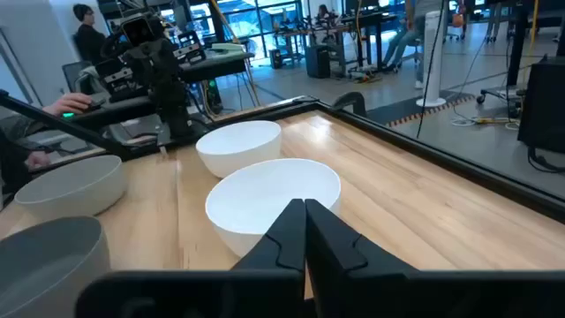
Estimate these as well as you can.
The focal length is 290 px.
Need the left-right offset of the white bowl at [222, 155] wrt the fingertips.
left: 10.4 cm
What's the depth of the white bowl at [222, 155] in this frame?
about 45.8 cm
